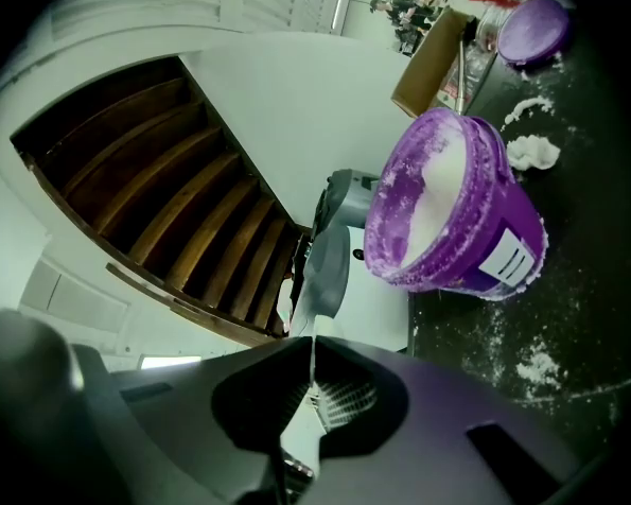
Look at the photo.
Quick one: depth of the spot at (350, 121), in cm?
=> 93.7
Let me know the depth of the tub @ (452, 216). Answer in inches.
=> 2.6
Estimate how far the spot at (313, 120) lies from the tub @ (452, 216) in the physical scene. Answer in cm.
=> 131.5
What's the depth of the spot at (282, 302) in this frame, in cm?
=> 67.2
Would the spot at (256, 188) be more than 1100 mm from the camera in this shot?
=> Yes
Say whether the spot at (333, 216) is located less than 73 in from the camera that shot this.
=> Yes
